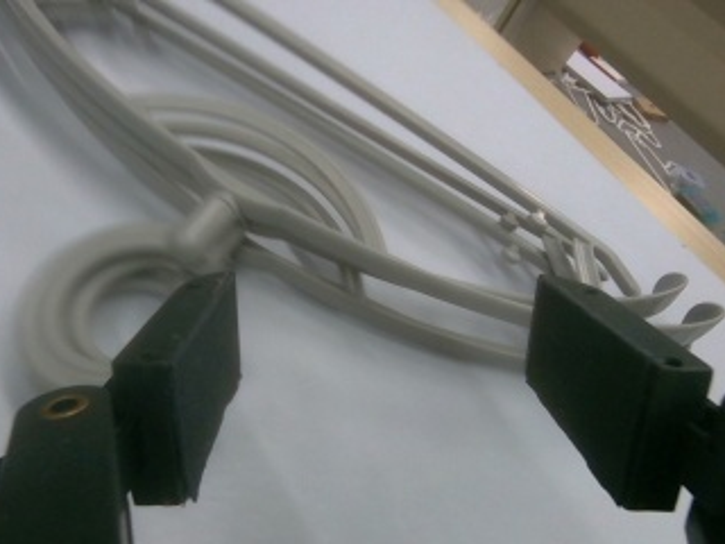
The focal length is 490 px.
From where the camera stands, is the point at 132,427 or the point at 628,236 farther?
the point at 628,236

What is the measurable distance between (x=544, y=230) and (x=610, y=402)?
7.33 inches

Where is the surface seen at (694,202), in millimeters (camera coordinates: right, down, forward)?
(1175, -246, 1794)

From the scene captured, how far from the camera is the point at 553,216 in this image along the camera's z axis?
25.7 centimetres

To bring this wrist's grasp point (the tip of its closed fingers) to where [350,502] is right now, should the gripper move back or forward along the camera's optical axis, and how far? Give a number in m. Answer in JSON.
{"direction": "forward", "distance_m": 0.058}

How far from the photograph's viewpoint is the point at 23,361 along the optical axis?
16.0 cm

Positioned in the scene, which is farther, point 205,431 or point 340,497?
point 340,497

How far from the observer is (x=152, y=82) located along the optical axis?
262mm

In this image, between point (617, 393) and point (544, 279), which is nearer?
point (617, 393)

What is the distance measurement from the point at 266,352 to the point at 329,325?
3.1 centimetres

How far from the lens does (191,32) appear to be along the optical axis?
293 millimetres

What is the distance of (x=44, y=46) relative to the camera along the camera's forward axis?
22.7 centimetres

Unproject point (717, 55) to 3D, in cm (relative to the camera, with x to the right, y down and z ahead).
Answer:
(90.9, -55.7, 130.2)

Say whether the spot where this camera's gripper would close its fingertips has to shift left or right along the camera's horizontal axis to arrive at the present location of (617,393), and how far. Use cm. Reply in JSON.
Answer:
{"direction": "right", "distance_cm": 3.7}

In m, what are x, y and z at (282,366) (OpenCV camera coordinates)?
(-0.032, 0.037, 0.192)

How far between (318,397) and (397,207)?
0.123 metres

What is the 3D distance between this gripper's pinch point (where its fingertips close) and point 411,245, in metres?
0.147

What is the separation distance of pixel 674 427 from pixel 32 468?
0.085 meters

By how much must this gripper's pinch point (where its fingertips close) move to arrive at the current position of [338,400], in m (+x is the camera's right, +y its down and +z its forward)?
(-0.013, 0.043, 0.079)

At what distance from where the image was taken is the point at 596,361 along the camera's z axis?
85 millimetres

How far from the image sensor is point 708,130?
137.1 cm

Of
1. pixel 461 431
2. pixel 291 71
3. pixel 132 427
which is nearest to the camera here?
pixel 132 427

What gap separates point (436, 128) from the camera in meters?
0.332

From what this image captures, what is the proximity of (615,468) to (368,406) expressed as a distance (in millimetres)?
123

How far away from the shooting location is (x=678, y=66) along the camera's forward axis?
4.509ft

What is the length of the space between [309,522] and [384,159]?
0.195 m

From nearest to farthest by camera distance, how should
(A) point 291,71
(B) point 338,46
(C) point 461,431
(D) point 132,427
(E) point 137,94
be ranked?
(D) point 132,427
(C) point 461,431
(E) point 137,94
(A) point 291,71
(B) point 338,46
